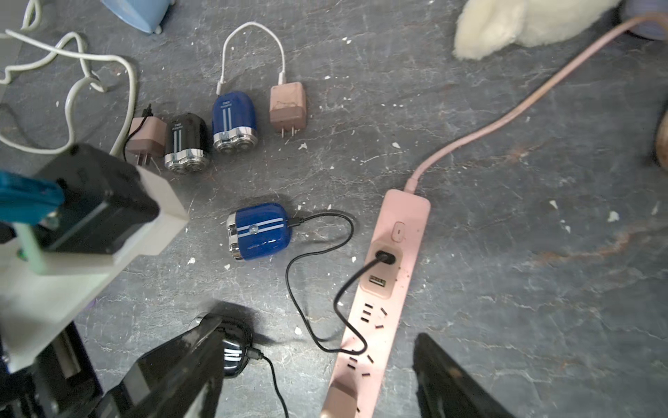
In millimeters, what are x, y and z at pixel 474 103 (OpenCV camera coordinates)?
(173, -111, 265)

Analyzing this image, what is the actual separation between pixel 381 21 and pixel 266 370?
42.1 centimetres

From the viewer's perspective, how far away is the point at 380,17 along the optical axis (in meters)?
0.305

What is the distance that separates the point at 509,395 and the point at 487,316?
6.5cm

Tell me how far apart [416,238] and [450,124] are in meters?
0.135

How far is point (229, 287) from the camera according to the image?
0.287m

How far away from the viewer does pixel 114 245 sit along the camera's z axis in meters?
0.099

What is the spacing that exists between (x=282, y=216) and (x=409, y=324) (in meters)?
0.170

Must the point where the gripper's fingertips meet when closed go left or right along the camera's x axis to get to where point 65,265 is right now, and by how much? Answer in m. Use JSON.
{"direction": "left", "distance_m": 0.100}

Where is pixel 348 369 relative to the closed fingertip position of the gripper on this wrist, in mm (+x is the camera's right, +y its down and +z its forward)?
(24, 91, 126)

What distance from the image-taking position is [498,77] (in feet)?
0.864

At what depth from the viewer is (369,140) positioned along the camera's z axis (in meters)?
0.282

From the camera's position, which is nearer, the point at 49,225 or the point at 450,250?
the point at 49,225

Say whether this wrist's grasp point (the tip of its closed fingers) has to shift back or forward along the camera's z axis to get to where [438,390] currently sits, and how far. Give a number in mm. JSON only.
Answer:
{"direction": "back", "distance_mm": 25}

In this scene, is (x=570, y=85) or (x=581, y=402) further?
(x=570, y=85)

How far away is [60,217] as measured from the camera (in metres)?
0.089

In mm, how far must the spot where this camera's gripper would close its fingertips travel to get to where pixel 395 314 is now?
148

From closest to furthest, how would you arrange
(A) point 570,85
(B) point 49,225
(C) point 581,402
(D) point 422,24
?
1. (B) point 49,225
2. (C) point 581,402
3. (A) point 570,85
4. (D) point 422,24

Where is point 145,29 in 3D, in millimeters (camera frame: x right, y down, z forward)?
(-273, -259, 361)

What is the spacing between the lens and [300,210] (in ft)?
0.935

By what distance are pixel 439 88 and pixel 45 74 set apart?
25.56 inches

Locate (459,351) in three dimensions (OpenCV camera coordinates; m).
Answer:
(0.135, 0.130, 0.229)

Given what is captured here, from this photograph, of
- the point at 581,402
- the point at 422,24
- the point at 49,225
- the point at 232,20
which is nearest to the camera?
the point at 49,225

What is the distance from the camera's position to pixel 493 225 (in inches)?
9.45

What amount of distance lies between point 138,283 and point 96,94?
0.303 metres

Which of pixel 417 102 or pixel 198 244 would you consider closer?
pixel 417 102

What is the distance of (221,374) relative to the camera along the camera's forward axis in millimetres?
90
